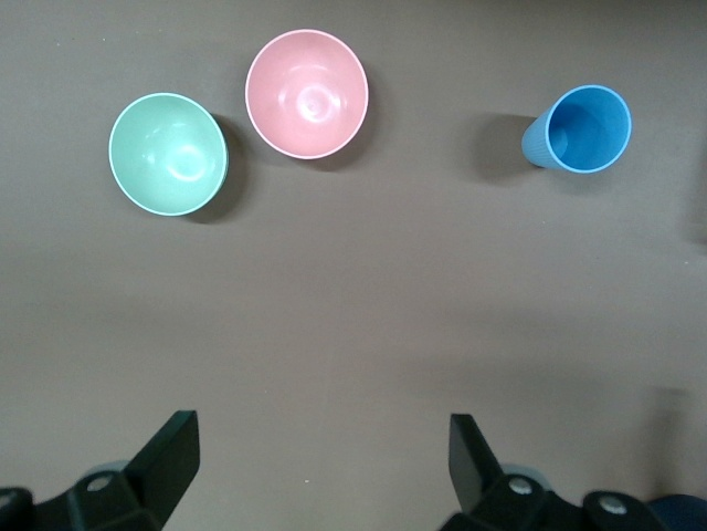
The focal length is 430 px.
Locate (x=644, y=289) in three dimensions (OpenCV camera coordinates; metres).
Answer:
(0.369, 0.028, 0.542)

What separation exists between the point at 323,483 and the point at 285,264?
31.7 cm

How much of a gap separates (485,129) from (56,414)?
0.69 meters

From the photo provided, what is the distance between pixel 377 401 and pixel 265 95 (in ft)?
1.35

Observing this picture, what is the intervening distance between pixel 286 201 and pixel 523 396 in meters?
0.40

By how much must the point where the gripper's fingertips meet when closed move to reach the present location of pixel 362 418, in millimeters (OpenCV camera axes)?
(20, 147, 420)

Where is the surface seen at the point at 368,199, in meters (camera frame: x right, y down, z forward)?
(0.015, -0.084, 0.535)

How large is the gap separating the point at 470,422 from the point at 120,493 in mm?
100

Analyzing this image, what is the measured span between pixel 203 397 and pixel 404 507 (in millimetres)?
323

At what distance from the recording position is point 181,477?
0.14 meters

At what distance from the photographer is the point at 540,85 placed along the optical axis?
50.7 cm

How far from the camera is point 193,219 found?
54.8 centimetres

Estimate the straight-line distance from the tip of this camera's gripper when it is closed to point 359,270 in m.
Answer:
0.39

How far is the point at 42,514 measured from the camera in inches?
3.96

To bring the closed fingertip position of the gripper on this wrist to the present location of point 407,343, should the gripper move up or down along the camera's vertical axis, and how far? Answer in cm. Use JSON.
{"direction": "down", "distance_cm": 4.1}

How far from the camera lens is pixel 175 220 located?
1.801 ft

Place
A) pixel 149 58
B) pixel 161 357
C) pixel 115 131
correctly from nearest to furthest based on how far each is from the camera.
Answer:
pixel 115 131
pixel 149 58
pixel 161 357

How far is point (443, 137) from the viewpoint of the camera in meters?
0.52

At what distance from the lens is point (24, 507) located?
0.330ft

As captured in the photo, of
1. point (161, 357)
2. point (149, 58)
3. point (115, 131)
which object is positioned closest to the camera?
point (115, 131)

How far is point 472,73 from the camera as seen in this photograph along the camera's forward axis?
507 mm

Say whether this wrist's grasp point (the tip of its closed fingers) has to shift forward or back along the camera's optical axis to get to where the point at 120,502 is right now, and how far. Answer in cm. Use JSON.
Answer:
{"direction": "back", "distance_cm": 6.5}

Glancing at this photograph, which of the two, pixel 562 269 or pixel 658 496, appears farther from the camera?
pixel 658 496

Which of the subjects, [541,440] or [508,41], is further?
[541,440]

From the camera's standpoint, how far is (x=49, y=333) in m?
0.58

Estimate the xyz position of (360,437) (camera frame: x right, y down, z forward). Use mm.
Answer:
(6, 235, 589)
